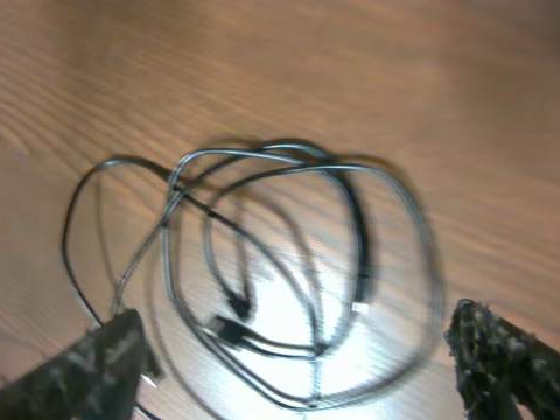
I'd like to know which is nearer the camera: point [433, 48] or point [258, 42].
Answer: point [433, 48]
Camera distance of point [341, 25]? A rough figure will do. Say it as you would aloud.
Answer: twenty-four centimetres
Guess how far point [481, 165] is from the lens. A rough figure will do. Say it as you would aloud.
Answer: twenty-two centimetres
Quick one: depth of point [520, 204]? A rough figure will do. Say it as you would aloud.
Answer: twenty-one centimetres
What's the camera's distance to point [463, 253]? A rough figure will do. Say it as you would aloud.
Answer: twenty-three centimetres
Estimate depth: point [319, 75]. A rough figure will do. Say it as you would aloud.
Answer: twenty-five centimetres
